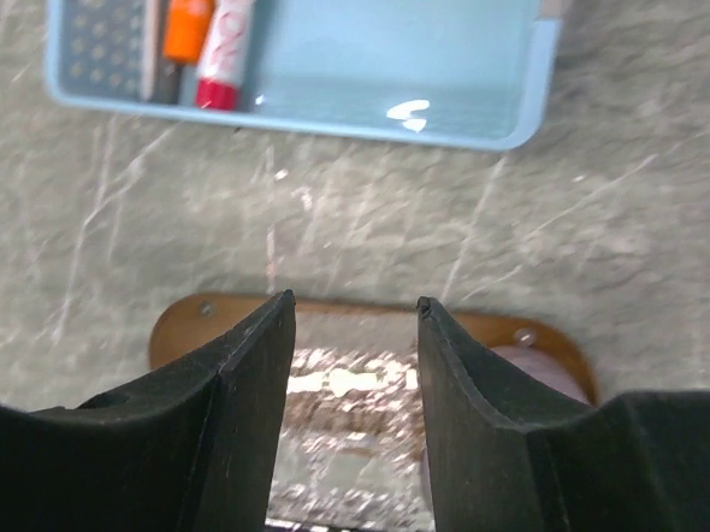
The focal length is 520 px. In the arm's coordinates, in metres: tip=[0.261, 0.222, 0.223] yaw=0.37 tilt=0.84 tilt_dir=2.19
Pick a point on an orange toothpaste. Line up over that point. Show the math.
Orange toothpaste: at (189, 9)
Spot straight below the gripper: (449, 250)
Gap right in the picture ≈ -0.173 m
Gap up in the picture ≈ 0.164 m
Picture right, in the arm's axes = (cos(yaw), sin(yaw)) = (cos(0.37), sin(0.37)) = (0.932, 0.362)
Picture up, in the arm's axes = (-sin(yaw), cos(yaw)) = (-0.362, 0.932)
Move = gap right × picture right + gap up × picture up = -0.173 × (0.932, 0.362) + 0.164 × (-0.362, 0.932) = (-0.221, 0.090) m
Goal = tip + move = (0.261, 0.222) + (-0.221, 0.090) = (0.040, 0.312) m
Length of the move = √((-0.221)² + 0.090²) = 0.239 m
Lined up before moving (within 0.02 m)? 0.239 ≥ 0.02, so no
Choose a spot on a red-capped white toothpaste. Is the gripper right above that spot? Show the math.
Red-capped white toothpaste: at (236, 27)
Spot straight below the gripper: (449, 250)
Gap right in the picture ≈ -0.136 m
Gap up in the picture ≈ 0.147 m
Picture right, in the arm's axes = (cos(yaw), sin(yaw)) = (cos(0.37), sin(0.37)) = (0.932, 0.362)
Picture up, in the arm's axes = (-sin(yaw), cos(yaw)) = (-0.362, 0.932)
Move = gap right × picture right + gap up × picture up = -0.136 × (0.932, 0.362) + 0.147 × (-0.362, 0.932) = (-0.180, 0.088) m
Goal = tip + move = (0.261, 0.222) + (-0.180, 0.088) = (0.081, 0.310) m
Length of the move = √((-0.180)² + 0.088²) = 0.200 m
Lined up (within 0.02 m)? 0.200 ≥ 0.02, so no
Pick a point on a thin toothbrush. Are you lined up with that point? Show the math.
Thin toothbrush: at (151, 21)
Spot straight below the gripper: (449, 250)
Gap right in the picture ≈ -0.208 m
Gap up in the picture ≈ 0.161 m
Picture right, in the arm's axes = (cos(yaw), sin(yaw)) = (cos(0.37), sin(0.37)) = (0.932, 0.362)
Picture up, in the arm's axes = (-sin(yaw), cos(yaw)) = (-0.362, 0.932)
Move = gap right × picture right + gap up × picture up = -0.208 × (0.932, 0.362) + 0.161 × (-0.362, 0.932) = (-0.252, 0.075) m
Goal = tip + move = (0.261, 0.222) + (-0.252, 0.075) = (0.009, 0.297) m
Length of the move = √((-0.252)² + 0.075²) = 0.263 m
Lined up (within 0.02 m)? 0.263 ≥ 0.02, so no
